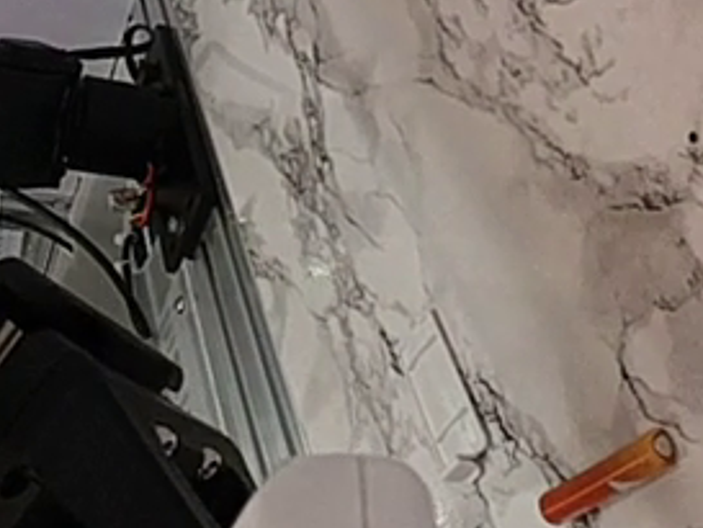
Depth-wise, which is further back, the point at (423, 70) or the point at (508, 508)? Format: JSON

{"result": "point at (423, 70)"}

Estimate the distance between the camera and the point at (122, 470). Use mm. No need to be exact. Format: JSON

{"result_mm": 140}

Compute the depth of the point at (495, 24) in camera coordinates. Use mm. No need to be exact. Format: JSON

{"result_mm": 284}

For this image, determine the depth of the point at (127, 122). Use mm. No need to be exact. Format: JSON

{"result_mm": 532}

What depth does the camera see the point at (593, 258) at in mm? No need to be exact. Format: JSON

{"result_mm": 237}

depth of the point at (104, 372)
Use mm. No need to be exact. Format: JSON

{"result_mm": 146}

